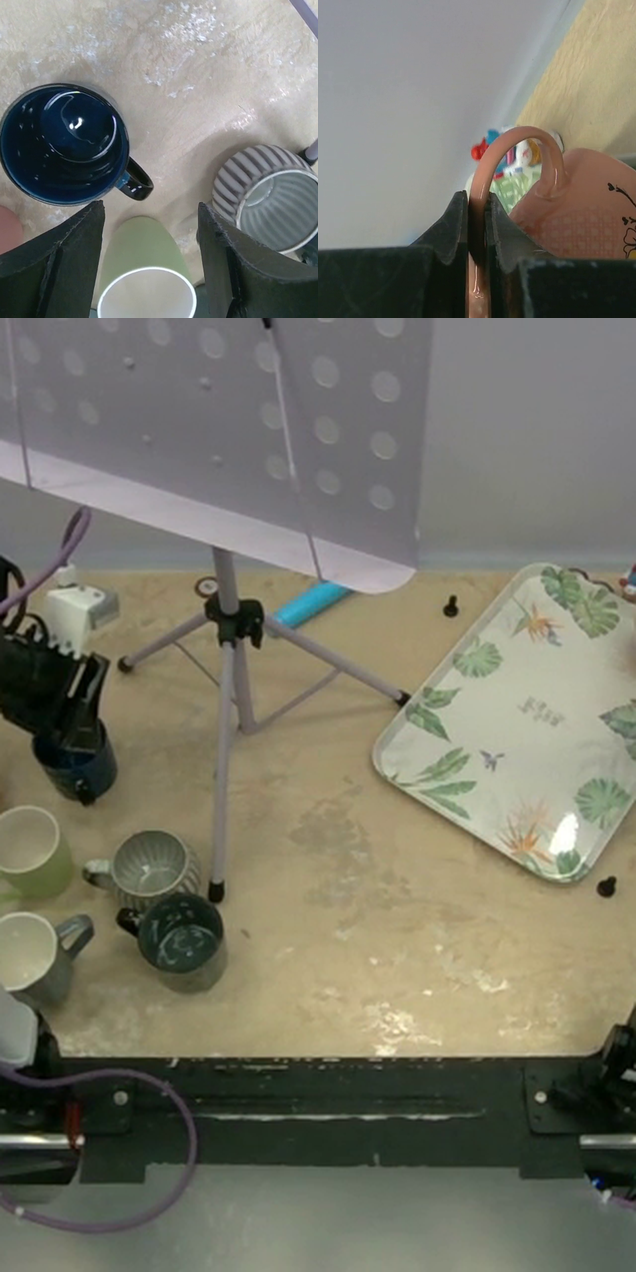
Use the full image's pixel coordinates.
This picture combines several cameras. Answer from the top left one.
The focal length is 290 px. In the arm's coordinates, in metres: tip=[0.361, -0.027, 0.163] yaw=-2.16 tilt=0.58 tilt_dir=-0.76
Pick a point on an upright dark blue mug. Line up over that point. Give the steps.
Upright dark blue mug: at (63, 142)
Where the gripper would land: (140, 145)
Offset right in the image ≈ -0.073 m
Offset up in the image ≈ 0.007 m
Image right, in the arm's axes = (cos(yaw), sin(yaw)) = (cos(-2.16), sin(-2.16)) = (-0.556, -0.831)
Image up, in the arm's axes = (-sin(yaw), cos(yaw)) = (0.831, -0.556)
Move = offset right × image right + offset up × image up = -0.073 × (-0.556, -0.831) + 0.007 × (0.831, -0.556) = (0.046, 0.057) m
Goal = tip + move = (0.361, -0.027) + (0.046, 0.057) = (0.407, 0.030) m
Length of the move = √(0.046² + 0.057²) = 0.073 m
Already lined up (within 0.02 m)? 0.073 ≥ 0.02, so no
